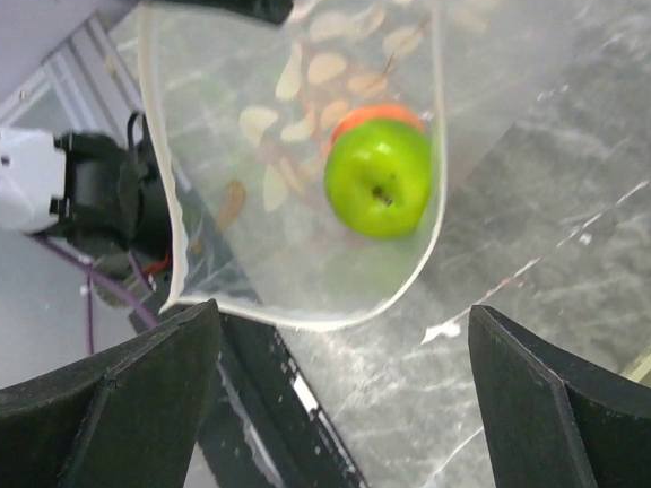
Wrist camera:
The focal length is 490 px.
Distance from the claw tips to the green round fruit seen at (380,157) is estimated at 6.4 inches.
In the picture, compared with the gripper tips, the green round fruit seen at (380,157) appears higher.
